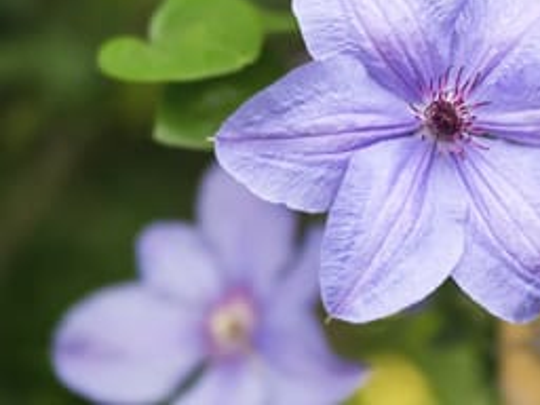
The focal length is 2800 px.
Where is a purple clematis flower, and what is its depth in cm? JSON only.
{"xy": [444, 125], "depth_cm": 70.8}
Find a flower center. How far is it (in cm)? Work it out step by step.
Pixel: (450, 112)
Edges: (450, 150), (458, 70)
Apparent size = √((458 − 450)² + (150 − 70)²) = 80 px
Actual size ≈ 2.0 cm
Distance = focal length × actual size / apparent size = 2800 × 2.0 / 80 = 70.0 cm
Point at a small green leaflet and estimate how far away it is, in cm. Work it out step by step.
Pixel: (188, 39)
Edges: (100, 66), (260, 15)
Apparent size = √((260 − 100)² + (66 − 15)²) = 168 px
Actual size ≈ 4.7 cm
Distance = focal length × actual size / apparent size = 2800 × 4.7 / 168 = 78.3 cm
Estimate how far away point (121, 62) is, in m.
0.767
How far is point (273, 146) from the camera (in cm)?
68.6
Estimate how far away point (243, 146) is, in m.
0.683
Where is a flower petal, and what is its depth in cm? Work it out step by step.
Pixel: (309, 131)
Edges: (228, 171), (391, 93)
Apparent size = √((391 − 228)² + (171 − 93)²) = 181 px
Actual size ≈ 4.4 cm
Distance = focal length × actual size / apparent size = 2800 × 4.4 / 181 = 68.1 cm
